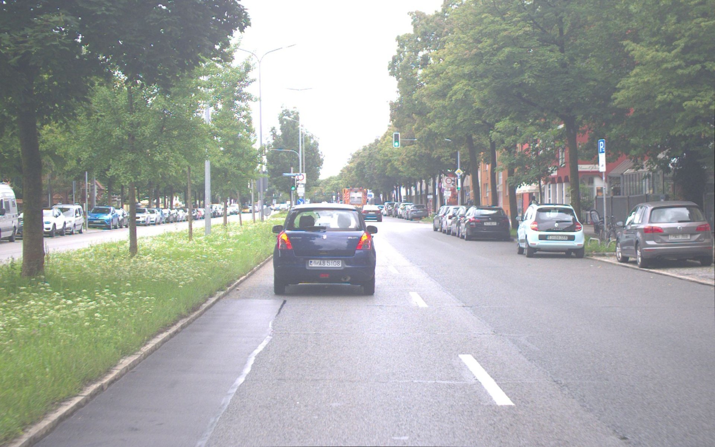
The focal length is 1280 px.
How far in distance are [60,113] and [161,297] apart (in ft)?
20.2

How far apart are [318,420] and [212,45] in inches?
430

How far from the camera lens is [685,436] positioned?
8.35m

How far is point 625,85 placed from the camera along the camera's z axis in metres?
44.9

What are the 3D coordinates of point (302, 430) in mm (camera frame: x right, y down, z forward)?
(-346, 1387, 8444)

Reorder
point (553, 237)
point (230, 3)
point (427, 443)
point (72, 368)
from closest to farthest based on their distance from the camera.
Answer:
point (427, 443) → point (72, 368) → point (230, 3) → point (553, 237)

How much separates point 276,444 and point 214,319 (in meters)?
8.38

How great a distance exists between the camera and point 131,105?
25.8 m

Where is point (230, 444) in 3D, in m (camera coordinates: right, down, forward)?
(-0.77, 1.38, 7.87)

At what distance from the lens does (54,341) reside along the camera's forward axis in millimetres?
10649

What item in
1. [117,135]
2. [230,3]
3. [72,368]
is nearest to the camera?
[72,368]

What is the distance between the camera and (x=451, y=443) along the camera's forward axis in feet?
26.1

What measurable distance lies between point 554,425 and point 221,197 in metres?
33.9

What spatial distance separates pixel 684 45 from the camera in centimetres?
3873

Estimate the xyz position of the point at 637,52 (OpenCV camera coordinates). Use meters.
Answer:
(10.40, -6.08, 47.02)

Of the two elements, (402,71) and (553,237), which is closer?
(553,237)

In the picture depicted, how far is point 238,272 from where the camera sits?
21873mm

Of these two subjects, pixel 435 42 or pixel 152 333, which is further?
pixel 435 42

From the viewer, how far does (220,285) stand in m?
19.4

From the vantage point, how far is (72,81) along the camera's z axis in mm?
18198

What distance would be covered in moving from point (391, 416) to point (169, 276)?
9718 millimetres

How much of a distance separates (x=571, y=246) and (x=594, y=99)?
13.5 m

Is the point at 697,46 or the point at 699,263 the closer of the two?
the point at 699,263
